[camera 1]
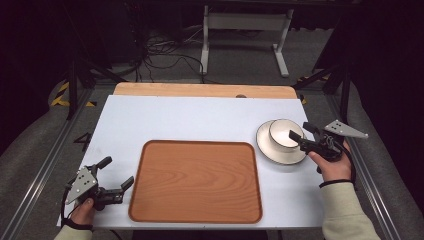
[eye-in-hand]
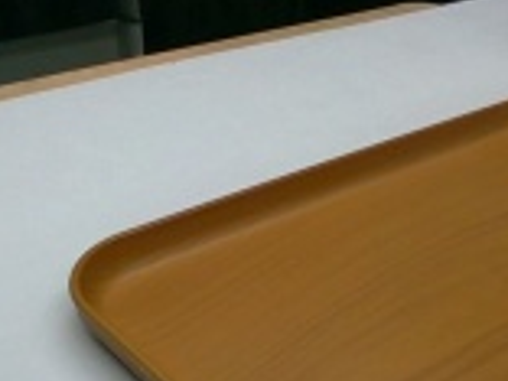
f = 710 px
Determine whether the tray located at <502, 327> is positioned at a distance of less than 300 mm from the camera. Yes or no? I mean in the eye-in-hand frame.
Yes.

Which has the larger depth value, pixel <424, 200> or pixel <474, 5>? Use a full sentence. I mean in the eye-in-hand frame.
Comparing pixel <424, 200> with pixel <474, 5>, the object at greater depth is pixel <474, 5>.

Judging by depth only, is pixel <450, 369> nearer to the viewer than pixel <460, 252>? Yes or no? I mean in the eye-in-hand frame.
Yes.

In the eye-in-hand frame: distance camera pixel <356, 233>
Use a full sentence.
Relative to the camera, pixel <356, 233> sits at a depth of 275 mm.

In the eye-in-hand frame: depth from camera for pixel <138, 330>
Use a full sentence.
From where the picture was taken, pixel <138, 330> is about 216 mm away.

